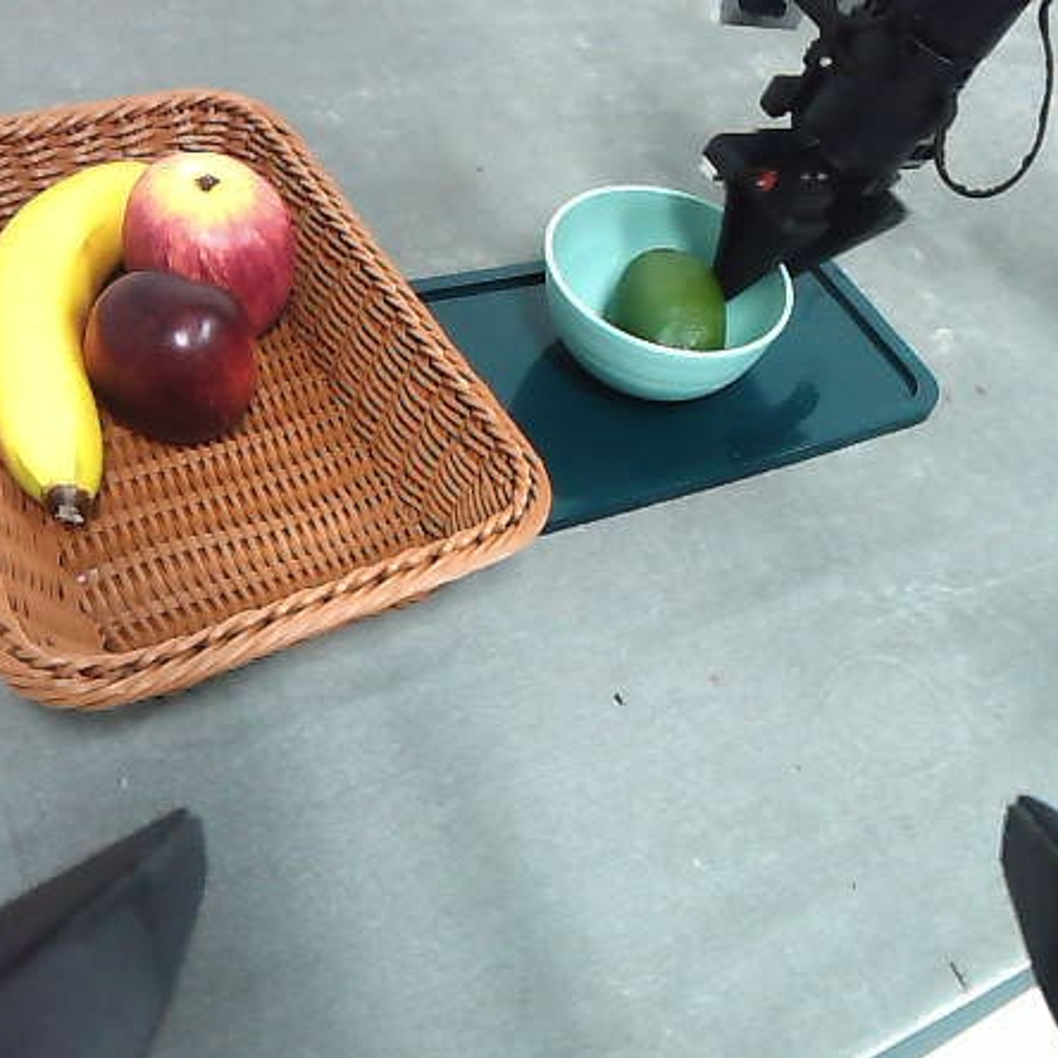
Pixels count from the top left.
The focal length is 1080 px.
Would a person carrying the dark maroon fruit at <170, 356> over to the dark olive-green avocado at <668, 296> have to move it toward the right or the left side of the photo?
A: right
B: left
A: right
Pick right or left: where is the banana at <27, 334> relative to the red apple at <206, 215> in the photo?
A: right
B: left
B: left
Based on the photo, is the dark olive-green avocado at <668, 296> too wide to grip with fingers that open to 4.3 in?
A: No
B: Yes
A: No
